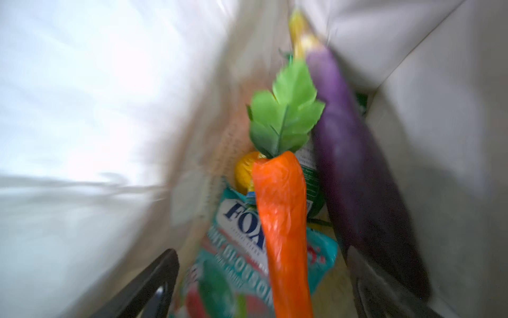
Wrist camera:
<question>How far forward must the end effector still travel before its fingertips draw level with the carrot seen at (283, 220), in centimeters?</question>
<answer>2.6 cm</answer>
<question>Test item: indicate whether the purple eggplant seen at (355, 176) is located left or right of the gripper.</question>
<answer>Right</answer>
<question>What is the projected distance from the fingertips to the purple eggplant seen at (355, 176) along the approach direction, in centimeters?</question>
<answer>3.6 cm</answer>
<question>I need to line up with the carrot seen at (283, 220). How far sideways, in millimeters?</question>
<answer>Right: 17 mm</answer>
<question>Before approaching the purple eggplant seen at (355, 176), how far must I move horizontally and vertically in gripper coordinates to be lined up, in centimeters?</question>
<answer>Right: 6.3 cm and up: 2.4 cm</answer>
